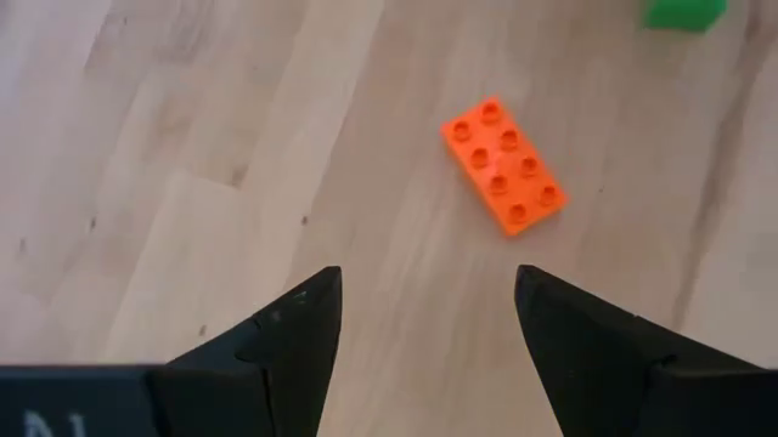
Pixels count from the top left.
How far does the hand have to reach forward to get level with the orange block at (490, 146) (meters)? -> About 0.092 meters
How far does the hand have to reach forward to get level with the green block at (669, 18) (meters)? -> About 0.120 meters
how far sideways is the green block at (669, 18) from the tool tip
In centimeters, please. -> 12.6 centimeters right
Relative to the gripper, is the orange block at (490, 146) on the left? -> No
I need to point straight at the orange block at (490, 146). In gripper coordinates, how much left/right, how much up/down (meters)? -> 0.036 meters right, 0.026 meters up
